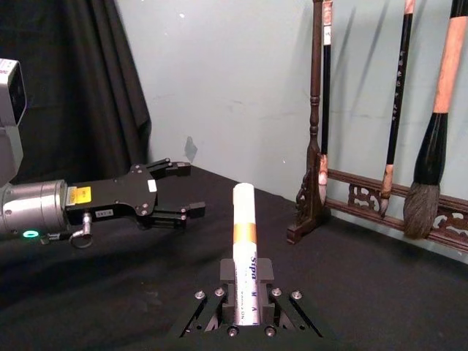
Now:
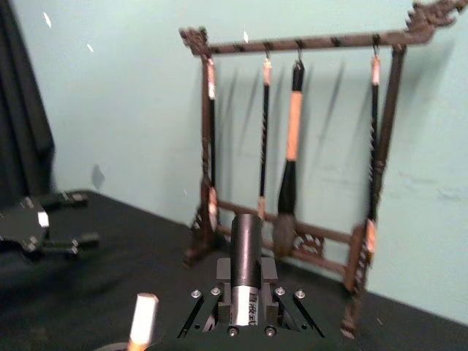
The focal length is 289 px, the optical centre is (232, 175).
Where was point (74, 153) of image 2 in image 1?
[169, 126]
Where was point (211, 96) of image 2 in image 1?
[327, 42]
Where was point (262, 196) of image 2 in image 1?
[390, 163]
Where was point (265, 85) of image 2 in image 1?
[406, 13]
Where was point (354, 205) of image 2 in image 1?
out of view
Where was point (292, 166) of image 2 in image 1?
[442, 120]
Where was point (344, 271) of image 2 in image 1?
out of view
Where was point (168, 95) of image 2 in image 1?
[265, 54]
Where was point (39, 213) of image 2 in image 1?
[149, 180]
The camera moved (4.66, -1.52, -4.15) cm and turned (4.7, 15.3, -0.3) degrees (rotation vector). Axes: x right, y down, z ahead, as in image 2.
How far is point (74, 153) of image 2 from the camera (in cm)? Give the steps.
Match in image 1: (169, 126)
Lens distortion: small
Without the rotation = (169, 126) rotated by (-4.7, -15.3, 0.3) degrees = (82, 146)
Disparity in x = 82 - 74 = 8 px, too small to triangulate
Depth ≈ 82.5 cm
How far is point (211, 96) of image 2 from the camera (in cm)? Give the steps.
Match in image 1: (327, 42)
Lens distortion: small
Without the rotation = (327, 42) rotated by (-4.7, -15.3, 0.3) degrees = (245, 76)
Disparity in x = 245 - 211 = 34 px
Pixels from centre = 245 - 232 = 13 px
Depth = (focal length * move right - pixels from centre * move ahead) / disparity = (289 * 4.66 - 13 * (-4.15)) / 34 = (1346.74 - (-53.95)) / 34 = 1400.69 / 34 = 41.2 cm
